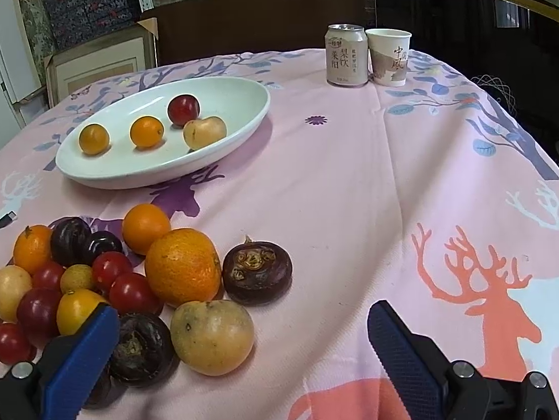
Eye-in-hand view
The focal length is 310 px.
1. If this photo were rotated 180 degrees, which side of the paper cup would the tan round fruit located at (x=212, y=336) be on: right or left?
Right
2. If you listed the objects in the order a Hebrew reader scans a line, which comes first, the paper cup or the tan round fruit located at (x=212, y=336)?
The paper cup
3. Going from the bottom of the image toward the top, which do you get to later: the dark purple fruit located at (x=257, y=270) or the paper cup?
The paper cup
